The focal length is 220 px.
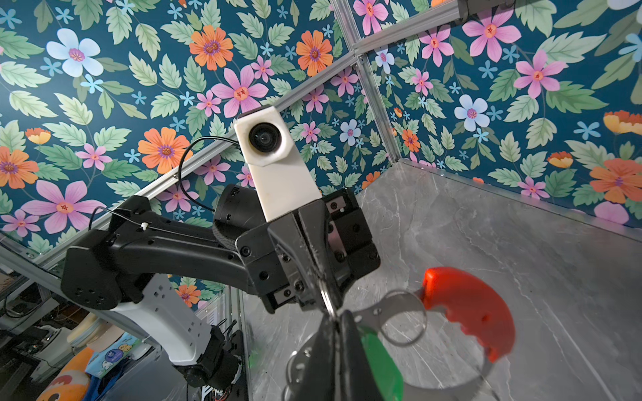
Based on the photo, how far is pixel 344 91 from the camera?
0.77 meters

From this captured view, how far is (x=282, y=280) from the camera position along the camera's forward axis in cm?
17.4

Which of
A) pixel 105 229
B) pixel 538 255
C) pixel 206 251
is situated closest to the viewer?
pixel 206 251

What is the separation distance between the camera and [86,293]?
27.0cm

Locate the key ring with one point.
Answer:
[465,309]

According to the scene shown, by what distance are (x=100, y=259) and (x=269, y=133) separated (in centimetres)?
26.6

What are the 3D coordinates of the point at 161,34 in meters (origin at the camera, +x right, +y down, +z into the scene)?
(-0.419, -0.368, 0.552)

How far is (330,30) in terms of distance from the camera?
69.5 cm

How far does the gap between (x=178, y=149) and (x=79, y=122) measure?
0.20m

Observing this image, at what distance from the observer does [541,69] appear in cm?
37.5

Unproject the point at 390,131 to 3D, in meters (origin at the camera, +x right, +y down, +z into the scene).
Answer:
(0.223, -0.222, 0.847)

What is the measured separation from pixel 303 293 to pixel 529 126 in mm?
534

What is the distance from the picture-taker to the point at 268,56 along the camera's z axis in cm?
65.5

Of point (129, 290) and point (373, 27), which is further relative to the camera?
point (373, 27)

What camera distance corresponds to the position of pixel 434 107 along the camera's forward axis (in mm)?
610

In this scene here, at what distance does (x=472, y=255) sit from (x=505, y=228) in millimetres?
92

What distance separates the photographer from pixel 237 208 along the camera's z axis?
9.43 inches

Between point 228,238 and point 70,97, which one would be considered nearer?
point 228,238
